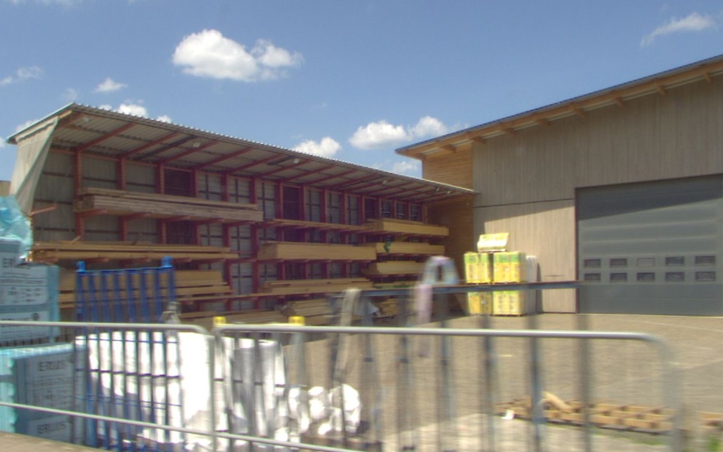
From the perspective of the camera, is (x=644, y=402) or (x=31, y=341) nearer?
(x=31, y=341)

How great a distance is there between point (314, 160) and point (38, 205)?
29.4 ft

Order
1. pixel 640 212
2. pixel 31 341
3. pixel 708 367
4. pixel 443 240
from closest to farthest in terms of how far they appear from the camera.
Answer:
pixel 31 341 < pixel 708 367 < pixel 640 212 < pixel 443 240

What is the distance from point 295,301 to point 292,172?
447cm

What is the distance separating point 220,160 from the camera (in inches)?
744

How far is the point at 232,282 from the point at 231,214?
2470 millimetres

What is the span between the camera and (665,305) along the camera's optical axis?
2763 centimetres

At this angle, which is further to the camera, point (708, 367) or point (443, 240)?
point (443, 240)

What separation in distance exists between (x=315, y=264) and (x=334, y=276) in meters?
1.34

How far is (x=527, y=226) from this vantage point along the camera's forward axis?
30.6m

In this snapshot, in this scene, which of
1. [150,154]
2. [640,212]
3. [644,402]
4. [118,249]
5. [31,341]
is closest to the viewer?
[31,341]

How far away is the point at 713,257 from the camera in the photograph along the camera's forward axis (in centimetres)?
2684

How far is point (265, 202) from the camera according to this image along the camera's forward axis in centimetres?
2254

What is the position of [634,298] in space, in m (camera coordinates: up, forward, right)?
(-3.10, 28.27, 11.68)

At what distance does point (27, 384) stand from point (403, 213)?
25.7m

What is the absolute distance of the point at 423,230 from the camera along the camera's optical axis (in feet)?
97.5

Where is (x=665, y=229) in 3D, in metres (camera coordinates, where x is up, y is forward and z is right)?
(-0.23, 27.81, 12.58)

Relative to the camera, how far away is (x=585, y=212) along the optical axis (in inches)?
1163

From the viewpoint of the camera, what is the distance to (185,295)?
1736 centimetres

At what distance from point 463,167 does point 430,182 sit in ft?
6.23

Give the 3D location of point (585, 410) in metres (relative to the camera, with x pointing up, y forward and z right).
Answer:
(-2.32, 8.25, 2.88)

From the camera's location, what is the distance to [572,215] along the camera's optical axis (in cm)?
2953
